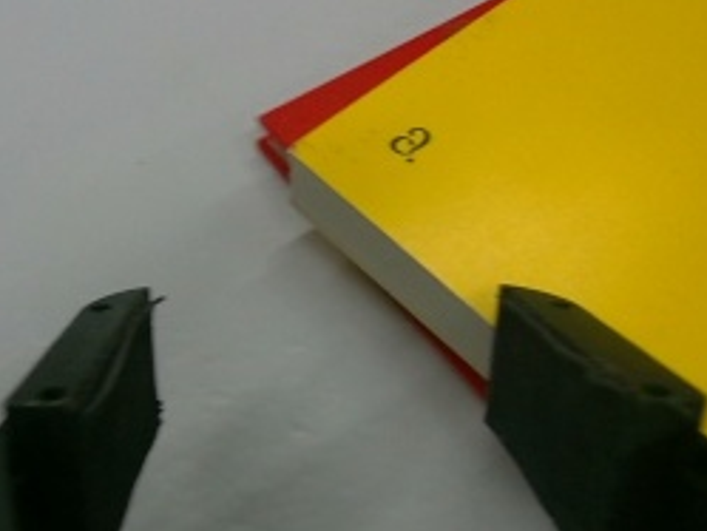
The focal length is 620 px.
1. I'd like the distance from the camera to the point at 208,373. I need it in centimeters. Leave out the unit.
12.7
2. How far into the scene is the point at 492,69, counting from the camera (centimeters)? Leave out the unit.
14.0
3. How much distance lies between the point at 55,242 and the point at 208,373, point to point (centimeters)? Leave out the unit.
5.3
